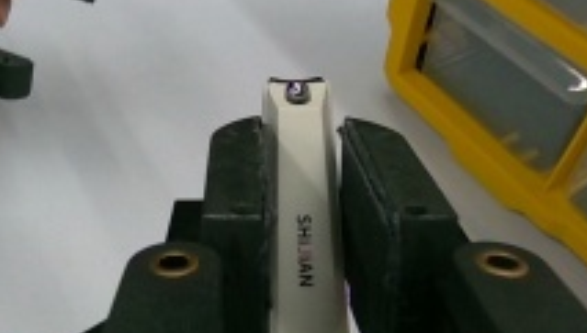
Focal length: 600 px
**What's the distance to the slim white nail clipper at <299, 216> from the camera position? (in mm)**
88 millimetres.

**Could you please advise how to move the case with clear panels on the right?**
Grip it by its solid frame and keep it level, without pressing on the clear panels.

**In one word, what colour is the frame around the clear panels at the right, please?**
Yellow

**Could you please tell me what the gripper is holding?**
A slim white object with dark lettering

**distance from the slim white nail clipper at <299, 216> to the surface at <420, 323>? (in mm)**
22 millimetres.

